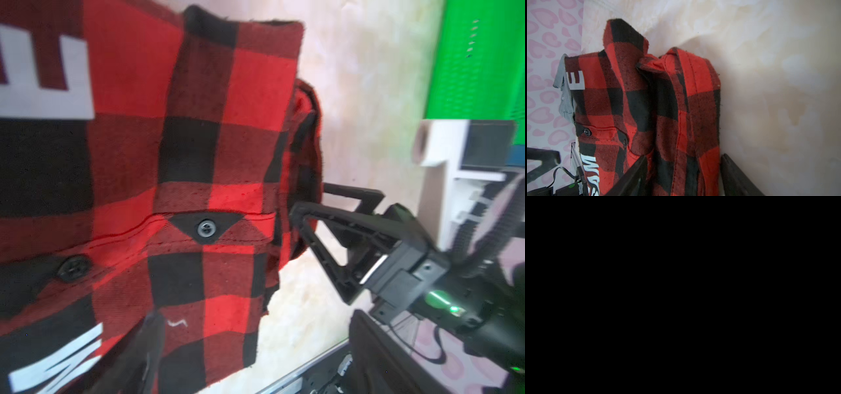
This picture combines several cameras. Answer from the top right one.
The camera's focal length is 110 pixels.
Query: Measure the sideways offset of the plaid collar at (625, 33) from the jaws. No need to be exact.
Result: Roughly 5 centimetres left for the plaid collar at (625, 33).
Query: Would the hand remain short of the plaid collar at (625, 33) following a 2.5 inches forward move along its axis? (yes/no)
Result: No.
